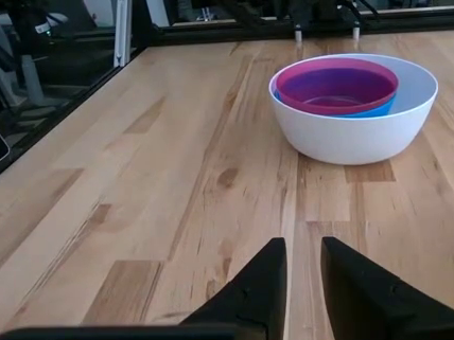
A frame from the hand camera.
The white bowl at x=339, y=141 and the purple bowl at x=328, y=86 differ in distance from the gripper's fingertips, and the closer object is the white bowl.
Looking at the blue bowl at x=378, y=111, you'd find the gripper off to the left in this shot.
